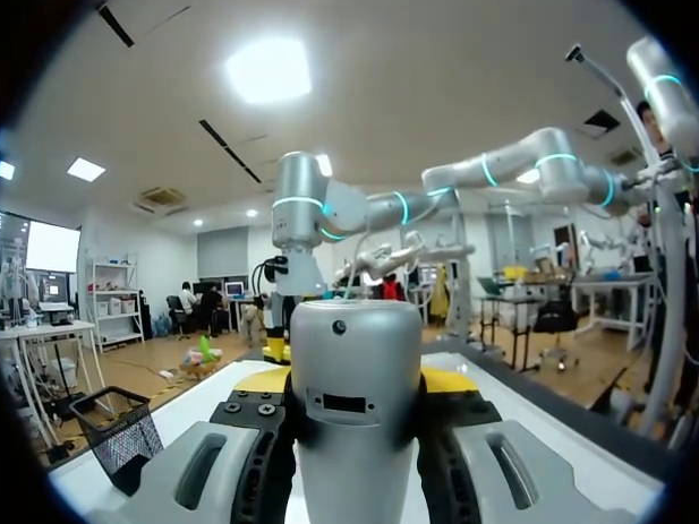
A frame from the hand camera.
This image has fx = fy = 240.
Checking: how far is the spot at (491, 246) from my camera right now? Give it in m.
4.468m, roughly.
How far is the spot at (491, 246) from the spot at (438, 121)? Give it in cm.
Around 325.8cm, point to point.
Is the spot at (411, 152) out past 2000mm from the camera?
Yes.
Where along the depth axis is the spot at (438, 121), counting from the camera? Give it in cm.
Estimated at 222.8cm.
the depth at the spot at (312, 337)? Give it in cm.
Its depth is about 7.5cm.
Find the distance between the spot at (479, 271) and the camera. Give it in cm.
I'd estimate 443.3cm.
